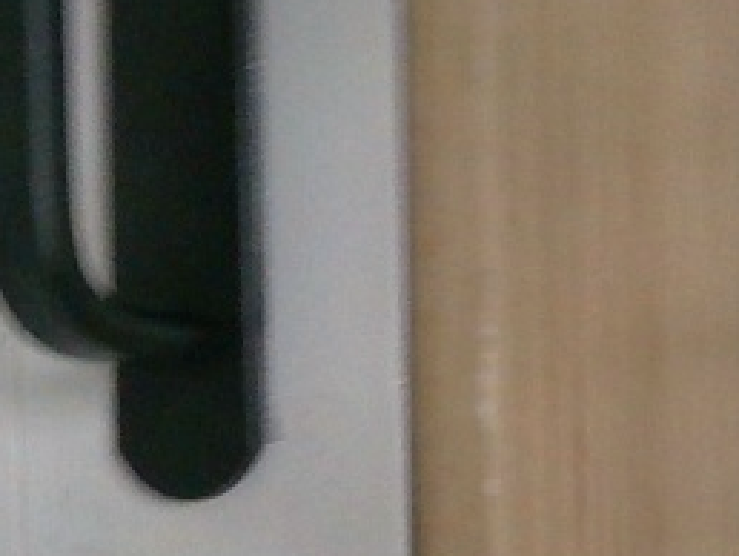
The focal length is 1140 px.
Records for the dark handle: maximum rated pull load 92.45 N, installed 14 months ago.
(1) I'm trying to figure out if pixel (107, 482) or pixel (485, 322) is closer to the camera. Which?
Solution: Pixel (485, 322)
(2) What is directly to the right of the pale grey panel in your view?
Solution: A tan, wood-like surface is directly to the right of the pale panel.
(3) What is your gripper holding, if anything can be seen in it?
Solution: Nothing visible
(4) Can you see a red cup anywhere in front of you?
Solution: No, there is no red cup in view.
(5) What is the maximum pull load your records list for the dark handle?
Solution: 92.45 N
